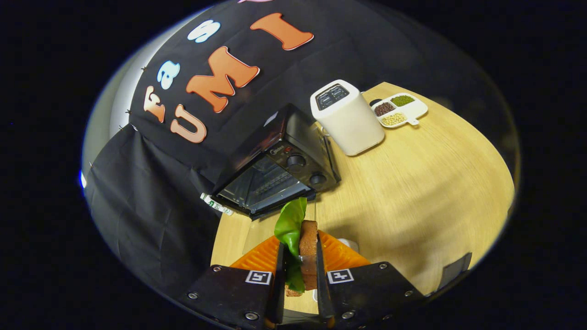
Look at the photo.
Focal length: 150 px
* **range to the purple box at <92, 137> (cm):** not in this picture
* **camera-to-surface at <196, 134> distance (cm):** 77.1
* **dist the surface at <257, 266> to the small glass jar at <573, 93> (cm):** no small glass jar in view
* **black toaster oven visible:** yes
* **wooden table position in the image:** <422, 192>
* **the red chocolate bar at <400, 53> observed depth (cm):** no red chocolate bar visible
